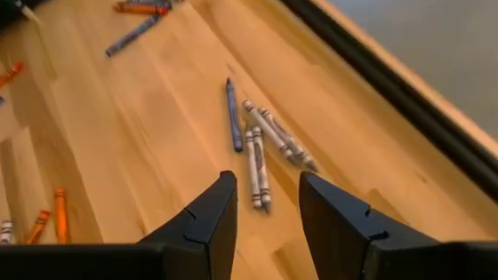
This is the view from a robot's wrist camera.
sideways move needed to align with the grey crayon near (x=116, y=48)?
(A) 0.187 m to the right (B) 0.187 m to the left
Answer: B
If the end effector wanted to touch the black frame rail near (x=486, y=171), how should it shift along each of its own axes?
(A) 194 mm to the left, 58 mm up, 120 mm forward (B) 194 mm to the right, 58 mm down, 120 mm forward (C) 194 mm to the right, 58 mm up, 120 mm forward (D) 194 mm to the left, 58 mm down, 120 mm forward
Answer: B
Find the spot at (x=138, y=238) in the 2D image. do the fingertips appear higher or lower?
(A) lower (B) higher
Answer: B
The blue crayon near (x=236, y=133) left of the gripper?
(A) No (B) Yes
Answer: B
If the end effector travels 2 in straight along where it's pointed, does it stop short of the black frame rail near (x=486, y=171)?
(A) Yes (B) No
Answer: A
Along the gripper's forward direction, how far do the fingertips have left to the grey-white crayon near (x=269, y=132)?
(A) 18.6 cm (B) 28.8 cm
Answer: A
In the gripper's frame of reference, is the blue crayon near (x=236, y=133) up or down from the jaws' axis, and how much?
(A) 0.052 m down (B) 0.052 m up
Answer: A
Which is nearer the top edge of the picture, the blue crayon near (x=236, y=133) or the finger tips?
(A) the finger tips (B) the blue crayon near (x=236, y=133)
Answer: B
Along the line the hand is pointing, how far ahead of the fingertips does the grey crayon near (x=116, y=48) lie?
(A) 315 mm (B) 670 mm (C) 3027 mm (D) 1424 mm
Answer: A
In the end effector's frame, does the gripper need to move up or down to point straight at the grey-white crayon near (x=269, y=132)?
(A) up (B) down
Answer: B
